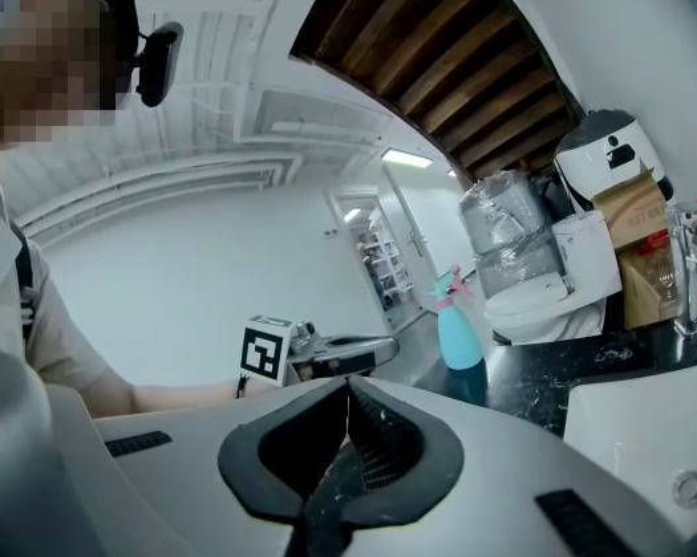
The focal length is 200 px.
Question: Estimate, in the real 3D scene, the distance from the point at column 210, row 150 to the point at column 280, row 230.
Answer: 1.10 m

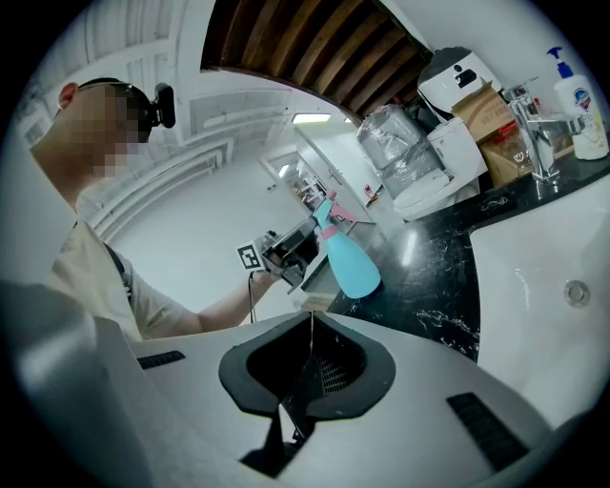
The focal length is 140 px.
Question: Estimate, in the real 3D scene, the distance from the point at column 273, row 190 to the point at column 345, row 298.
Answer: 2.20 m

